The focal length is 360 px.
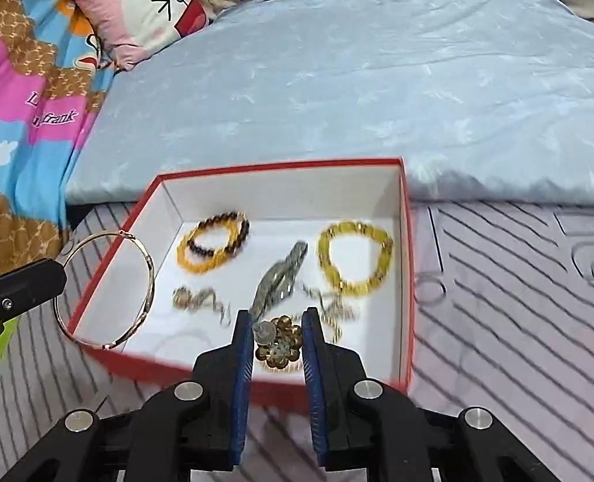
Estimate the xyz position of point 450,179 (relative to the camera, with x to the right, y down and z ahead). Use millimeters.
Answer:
(136, -53, 297)

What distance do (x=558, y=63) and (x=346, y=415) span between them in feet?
2.131

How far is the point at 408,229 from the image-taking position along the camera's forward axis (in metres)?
0.227

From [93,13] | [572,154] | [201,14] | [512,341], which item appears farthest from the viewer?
[201,14]

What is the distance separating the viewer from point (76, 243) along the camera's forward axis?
1.256 feet

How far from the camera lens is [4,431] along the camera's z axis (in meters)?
0.219

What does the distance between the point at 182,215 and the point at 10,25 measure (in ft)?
1.907

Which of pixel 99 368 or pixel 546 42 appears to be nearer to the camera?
pixel 99 368

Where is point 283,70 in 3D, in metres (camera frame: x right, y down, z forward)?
(-0.018, -0.262, 0.510)

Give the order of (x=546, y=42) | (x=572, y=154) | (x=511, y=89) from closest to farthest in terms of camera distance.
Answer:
(x=572, y=154)
(x=511, y=89)
(x=546, y=42)

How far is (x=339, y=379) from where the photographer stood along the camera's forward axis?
8.3cm

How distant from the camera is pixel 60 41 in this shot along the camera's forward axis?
56.8 centimetres

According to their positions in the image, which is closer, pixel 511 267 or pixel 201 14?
pixel 511 267

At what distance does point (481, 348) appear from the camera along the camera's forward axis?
21.9 centimetres

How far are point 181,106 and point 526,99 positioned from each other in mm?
477

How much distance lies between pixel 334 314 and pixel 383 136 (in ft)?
0.619

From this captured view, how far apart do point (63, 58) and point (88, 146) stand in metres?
0.323

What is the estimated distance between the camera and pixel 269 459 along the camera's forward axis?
198 millimetres

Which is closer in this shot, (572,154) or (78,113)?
(572,154)

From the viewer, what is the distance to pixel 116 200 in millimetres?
400

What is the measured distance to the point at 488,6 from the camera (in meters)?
0.622

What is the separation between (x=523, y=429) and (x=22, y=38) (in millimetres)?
906

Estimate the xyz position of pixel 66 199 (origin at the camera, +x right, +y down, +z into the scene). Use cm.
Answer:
(-31.1, -5.6, 41.3)
